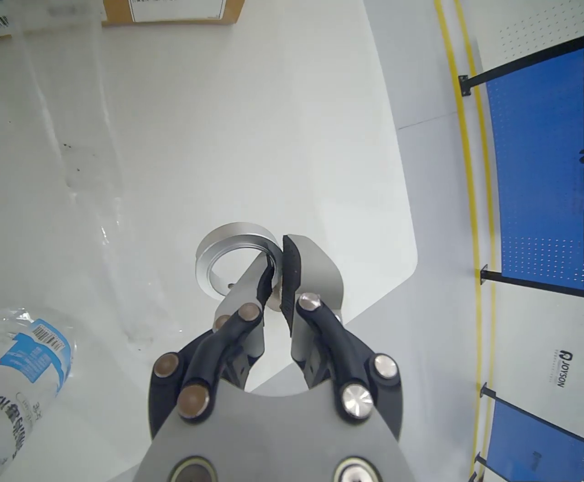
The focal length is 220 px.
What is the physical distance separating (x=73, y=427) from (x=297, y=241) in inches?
10.22

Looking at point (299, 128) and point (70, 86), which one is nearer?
point (70, 86)

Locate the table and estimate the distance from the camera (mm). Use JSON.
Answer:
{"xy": [238, 137], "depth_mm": 215}

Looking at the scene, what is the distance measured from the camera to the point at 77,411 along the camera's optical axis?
0.178 m

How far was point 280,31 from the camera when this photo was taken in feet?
0.717

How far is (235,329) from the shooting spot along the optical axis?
0.249ft

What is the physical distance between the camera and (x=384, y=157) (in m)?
0.295

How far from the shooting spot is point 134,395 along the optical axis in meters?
0.197

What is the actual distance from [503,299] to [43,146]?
257.1cm

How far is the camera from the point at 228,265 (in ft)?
0.727

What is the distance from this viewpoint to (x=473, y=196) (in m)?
1.463

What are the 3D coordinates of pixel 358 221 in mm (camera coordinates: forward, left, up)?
(289, -101, 25)

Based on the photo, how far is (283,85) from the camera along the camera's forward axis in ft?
0.744

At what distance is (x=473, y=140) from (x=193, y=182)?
193.4 cm

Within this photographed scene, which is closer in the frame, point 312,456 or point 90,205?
point 312,456

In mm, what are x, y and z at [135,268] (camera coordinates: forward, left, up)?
(188, 127, -23)

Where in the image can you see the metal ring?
(229, 256)

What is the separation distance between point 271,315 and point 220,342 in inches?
7.39
